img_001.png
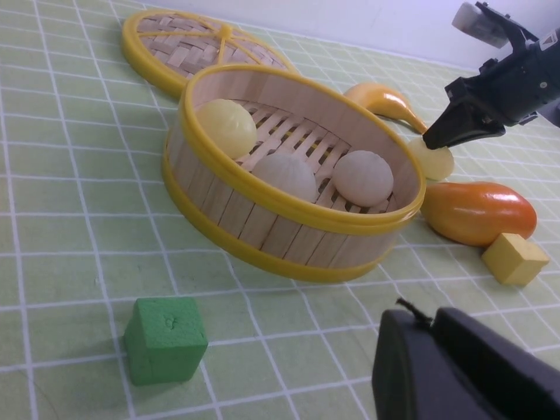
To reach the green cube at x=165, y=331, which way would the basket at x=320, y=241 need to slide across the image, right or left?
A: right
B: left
B

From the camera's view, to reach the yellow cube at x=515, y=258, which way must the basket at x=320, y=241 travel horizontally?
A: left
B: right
B

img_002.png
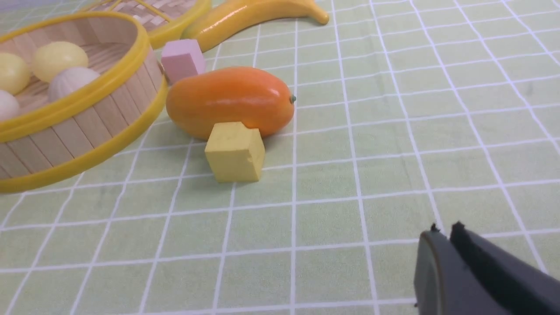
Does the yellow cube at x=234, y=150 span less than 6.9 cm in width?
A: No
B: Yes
B

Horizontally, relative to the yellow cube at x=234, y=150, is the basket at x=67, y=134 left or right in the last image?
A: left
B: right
A

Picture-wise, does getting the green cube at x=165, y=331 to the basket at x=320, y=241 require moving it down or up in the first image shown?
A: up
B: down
A

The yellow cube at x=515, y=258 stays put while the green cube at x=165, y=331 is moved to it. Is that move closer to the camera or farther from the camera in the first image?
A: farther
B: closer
A

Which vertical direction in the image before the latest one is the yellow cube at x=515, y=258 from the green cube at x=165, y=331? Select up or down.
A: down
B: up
B

